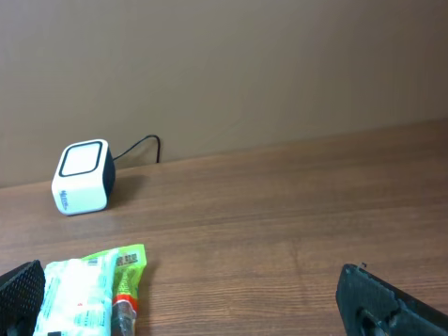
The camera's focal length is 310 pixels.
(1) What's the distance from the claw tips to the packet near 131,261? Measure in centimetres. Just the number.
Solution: 27.1
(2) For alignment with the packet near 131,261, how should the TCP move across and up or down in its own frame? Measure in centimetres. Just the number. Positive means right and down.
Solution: (-6.8, 17.2)
